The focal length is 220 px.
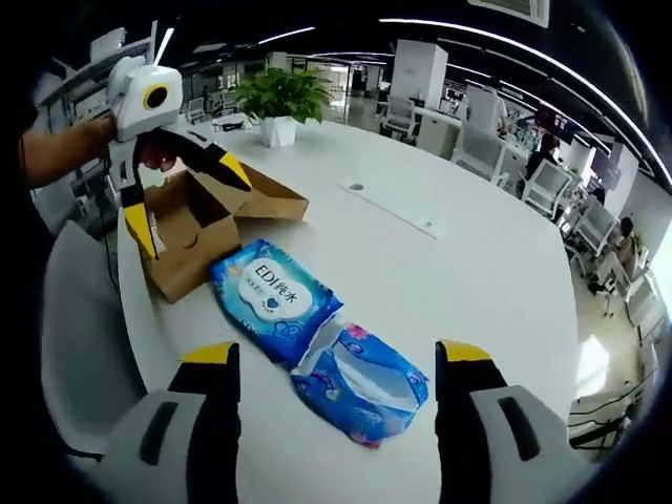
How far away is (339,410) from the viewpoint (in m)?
0.170

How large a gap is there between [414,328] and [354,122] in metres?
5.408

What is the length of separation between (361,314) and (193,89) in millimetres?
7259

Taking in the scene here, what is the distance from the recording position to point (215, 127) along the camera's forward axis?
106.6 cm

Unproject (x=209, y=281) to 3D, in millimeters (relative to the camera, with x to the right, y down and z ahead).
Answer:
(-208, 54, 316)

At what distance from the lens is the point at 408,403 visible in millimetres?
164

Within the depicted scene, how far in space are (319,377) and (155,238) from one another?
13.25 inches

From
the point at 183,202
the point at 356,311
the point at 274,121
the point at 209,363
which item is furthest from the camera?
the point at 274,121

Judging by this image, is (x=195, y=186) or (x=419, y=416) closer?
(x=419, y=416)

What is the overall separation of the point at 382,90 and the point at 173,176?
636.7 centimetres

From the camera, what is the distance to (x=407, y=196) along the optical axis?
0.558 metres

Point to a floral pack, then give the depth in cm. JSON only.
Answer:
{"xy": [363, 383], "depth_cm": 17.9}

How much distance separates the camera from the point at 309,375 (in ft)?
0.664

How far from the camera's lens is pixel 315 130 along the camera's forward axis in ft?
3.325

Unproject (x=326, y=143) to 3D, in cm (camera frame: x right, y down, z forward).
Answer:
(-4.7, -44.0, 85.2)

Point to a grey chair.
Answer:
[75,348]

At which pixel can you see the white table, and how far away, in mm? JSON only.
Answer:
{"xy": [473, 282], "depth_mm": 355}

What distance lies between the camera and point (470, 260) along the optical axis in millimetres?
396

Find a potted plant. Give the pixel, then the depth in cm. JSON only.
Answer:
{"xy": [278, 99], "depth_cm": 63.4}

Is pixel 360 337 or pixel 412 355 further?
pixel 412 355

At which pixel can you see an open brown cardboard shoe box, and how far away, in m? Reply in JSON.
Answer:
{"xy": [200, 221], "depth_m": 0.424}

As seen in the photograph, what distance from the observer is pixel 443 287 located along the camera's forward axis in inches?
13.62
